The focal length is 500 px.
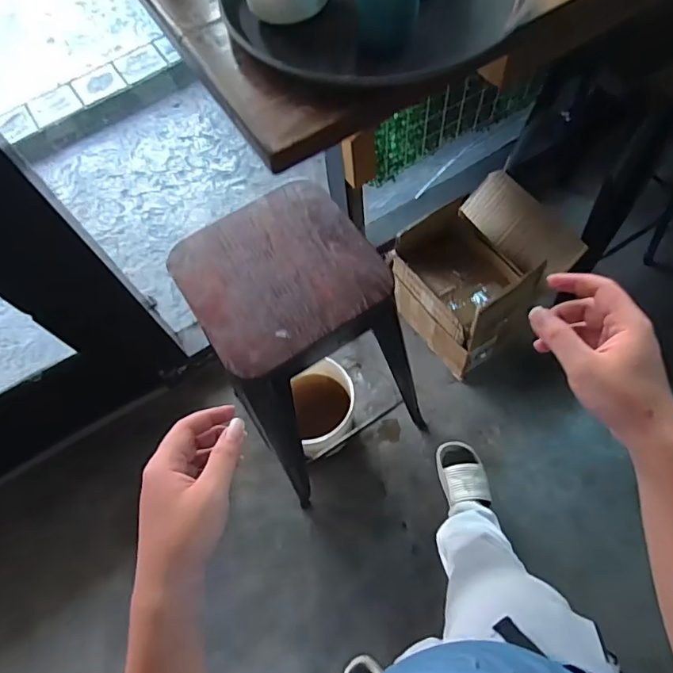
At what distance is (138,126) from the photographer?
214.4 cm

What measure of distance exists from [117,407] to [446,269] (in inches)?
43.13

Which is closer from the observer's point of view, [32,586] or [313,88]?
[313,88]

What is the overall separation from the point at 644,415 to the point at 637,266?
1.574 metres

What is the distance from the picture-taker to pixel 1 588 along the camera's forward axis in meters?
1.390

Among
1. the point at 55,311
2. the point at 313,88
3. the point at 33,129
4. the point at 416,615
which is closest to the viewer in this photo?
the point at 313,88

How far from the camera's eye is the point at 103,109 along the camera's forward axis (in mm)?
2125

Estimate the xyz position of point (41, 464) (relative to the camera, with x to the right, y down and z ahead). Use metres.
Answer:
(-0.903, 0.396, 1.541)

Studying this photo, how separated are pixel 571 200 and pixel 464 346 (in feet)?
2.404

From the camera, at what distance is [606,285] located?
0.387 meters

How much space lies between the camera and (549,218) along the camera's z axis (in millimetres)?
1356

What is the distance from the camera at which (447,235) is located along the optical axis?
4.687 ft

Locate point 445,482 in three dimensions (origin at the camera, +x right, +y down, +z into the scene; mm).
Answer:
(294, 394, 1319)

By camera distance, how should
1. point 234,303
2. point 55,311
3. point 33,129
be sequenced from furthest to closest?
point 33,129 → point 55,311 → point 234,303

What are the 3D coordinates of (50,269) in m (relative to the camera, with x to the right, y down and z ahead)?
(-0.596, -0.139, 1.061)

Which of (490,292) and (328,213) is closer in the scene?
(328,213)

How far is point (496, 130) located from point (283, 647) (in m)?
1.662

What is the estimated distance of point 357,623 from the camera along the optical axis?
1279mm

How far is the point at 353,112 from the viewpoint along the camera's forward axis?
1.617 ft

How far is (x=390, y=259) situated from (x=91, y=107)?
1.517 metres

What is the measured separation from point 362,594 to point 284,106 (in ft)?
4.028

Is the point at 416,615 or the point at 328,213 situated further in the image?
the point at 416,615

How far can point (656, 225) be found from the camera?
155.4 cm
